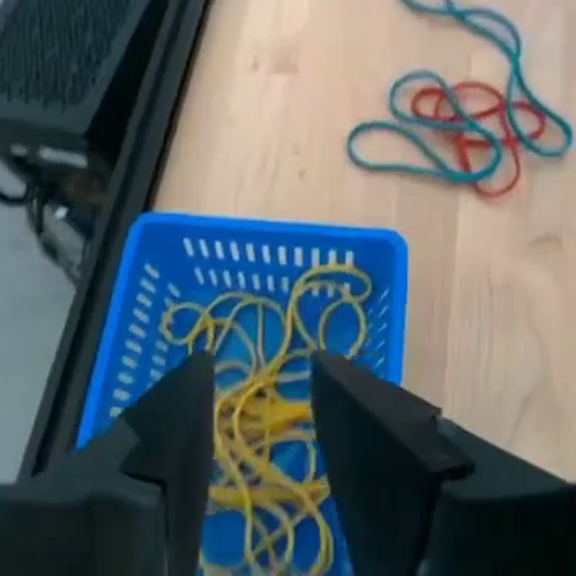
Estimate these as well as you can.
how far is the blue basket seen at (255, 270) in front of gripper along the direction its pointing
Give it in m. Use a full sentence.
Ignoring sideways offset, the blue basket seen at (255, 270) is ahead of the fingertips along the gripper's axis by 0.130 m.
